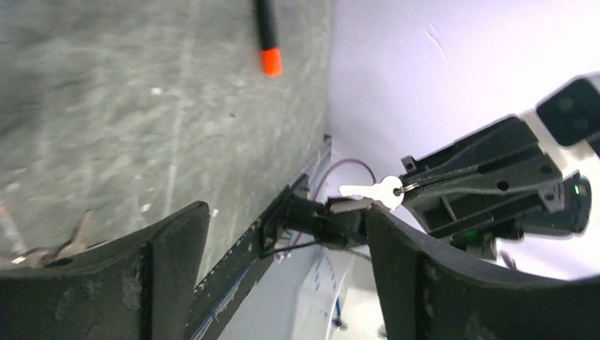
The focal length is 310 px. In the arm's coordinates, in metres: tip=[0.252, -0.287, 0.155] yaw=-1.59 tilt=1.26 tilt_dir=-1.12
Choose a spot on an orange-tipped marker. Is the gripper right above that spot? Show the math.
Orange-tipped marker: at (267, 35)
Where the gripper would land: (81, 164)
Offset right in the picture ≈ 0.238 m
Offset up in the picture ≈ 0.073 m
Picture right, in the arm's axes = (cos(yaw), sin(yaw)) = (cos(-1.59), sin(-1.59)) = (-0.019, -1.000)
Picture up, in the arm's axes = (-sin(yaw), cos(yaw)) = (1.000, -0.019)
Move = offset right · picture right + offset up · picture up = 0.238 · (-0.019, -1.000) + 0.073 · (1.000, -0.019) = (0.068, -0.239) m
New position = tip + move = (0.252, -0.287) + (0.068, -0.239) = (0.320, -0.526) m
Length of the move = √(0.068² + (-0.239)²) = 0.248 m
Lined up (within 0.02 m)? 0.248 ≥ 0.02, so no
